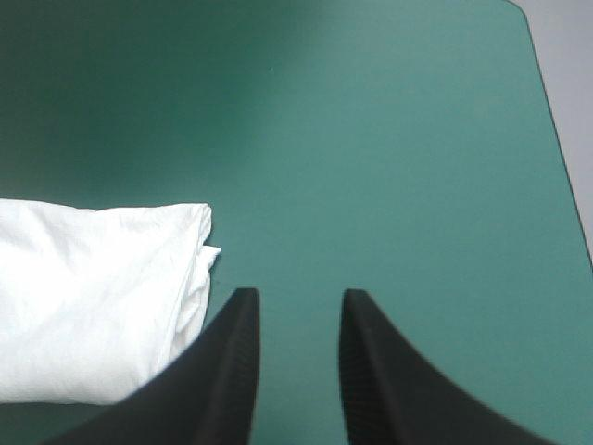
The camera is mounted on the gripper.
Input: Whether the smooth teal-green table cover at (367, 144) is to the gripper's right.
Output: yep
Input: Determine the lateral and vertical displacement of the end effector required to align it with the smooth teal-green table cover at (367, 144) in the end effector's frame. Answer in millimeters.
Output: right: 70, down: 36
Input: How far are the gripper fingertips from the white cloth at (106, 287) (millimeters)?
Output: 293
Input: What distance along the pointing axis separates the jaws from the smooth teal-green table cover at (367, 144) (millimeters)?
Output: 348
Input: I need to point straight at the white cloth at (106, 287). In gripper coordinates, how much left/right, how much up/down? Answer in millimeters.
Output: left: 154, down: 122
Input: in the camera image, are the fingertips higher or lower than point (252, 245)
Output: lower
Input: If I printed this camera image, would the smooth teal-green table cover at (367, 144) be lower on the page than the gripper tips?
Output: nope
